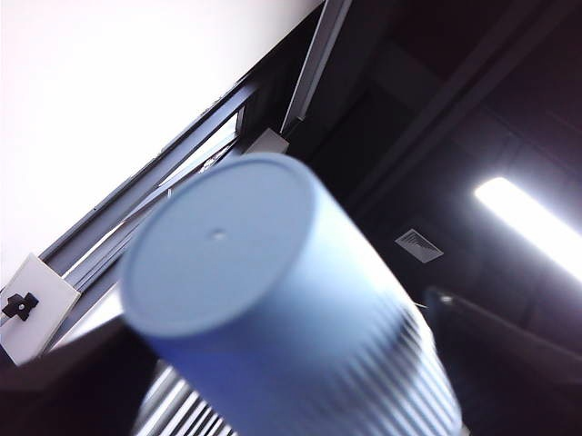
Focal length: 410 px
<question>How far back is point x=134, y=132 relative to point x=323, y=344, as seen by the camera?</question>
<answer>Something like 1248 millimetres.</answer>
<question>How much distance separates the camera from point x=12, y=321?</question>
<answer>About 1005 millimetres from the camera.</answer>
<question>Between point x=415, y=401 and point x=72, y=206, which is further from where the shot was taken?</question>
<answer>Point x=72, y=206 sits farther back.</answer>
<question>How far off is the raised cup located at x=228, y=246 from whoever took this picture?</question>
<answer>It's 88 millimetres away.</answer>
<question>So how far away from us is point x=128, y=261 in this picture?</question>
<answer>99 millimetres, roughly.</answer>
